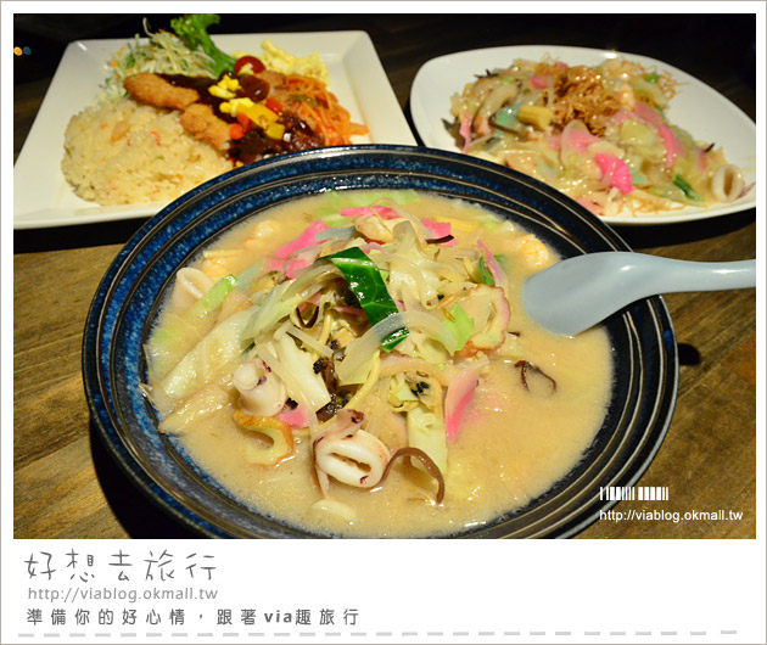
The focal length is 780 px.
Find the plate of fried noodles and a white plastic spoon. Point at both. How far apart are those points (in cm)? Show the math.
Plate of fried noodles: at (593, 128), depth: about 45.6 cm
White plastic spoon: at (620, 286), depth: about 29.5 cm
Gap in the image plane: about 10.6 cm
Depth gap = 45.6 - 29.5 = 16.1 cm
Total distance = sqrt(gap in the image plane^2 + depth gap^2) = sqrt(10.6^2 + 16.1^2) = 19.3 cm
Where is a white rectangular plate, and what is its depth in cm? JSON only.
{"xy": [87, 83], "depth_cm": 49.7}
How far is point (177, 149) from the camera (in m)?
0.44
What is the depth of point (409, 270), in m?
0.29
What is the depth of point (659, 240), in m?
0.41
